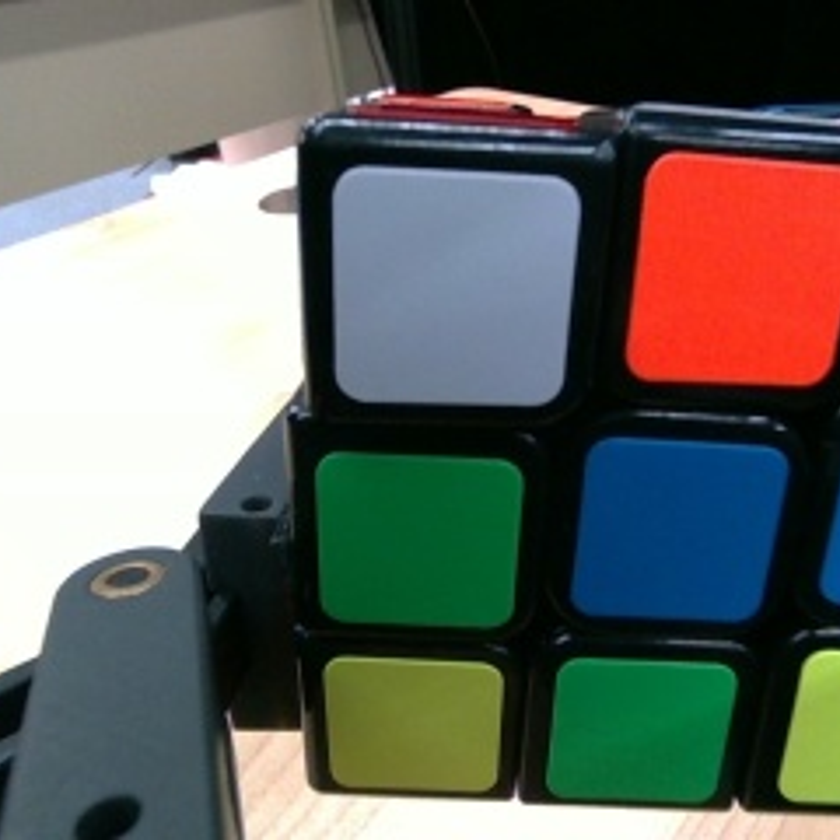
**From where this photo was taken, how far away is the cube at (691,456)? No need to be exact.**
Approximately 7 centimetres.

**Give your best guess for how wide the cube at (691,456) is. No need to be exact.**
Approximately 2 centimetres.

